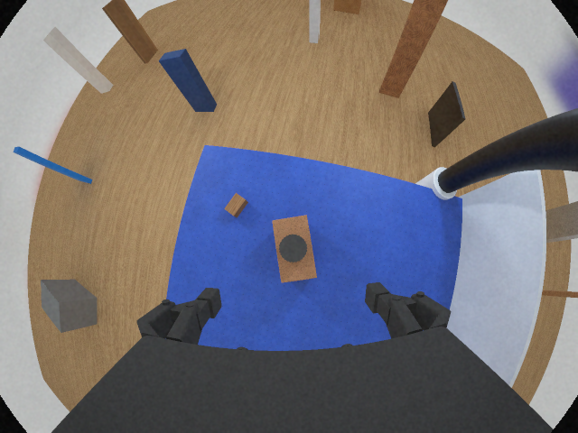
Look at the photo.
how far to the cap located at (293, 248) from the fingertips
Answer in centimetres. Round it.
24 centimetres
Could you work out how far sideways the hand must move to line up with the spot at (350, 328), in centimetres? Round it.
right by 14 centimetres
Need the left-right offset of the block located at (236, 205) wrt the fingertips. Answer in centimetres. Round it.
left by 13 centimetres
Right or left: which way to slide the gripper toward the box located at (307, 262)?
right
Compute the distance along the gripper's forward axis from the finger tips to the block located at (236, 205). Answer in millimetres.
364 millimetres
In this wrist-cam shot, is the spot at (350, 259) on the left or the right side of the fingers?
right
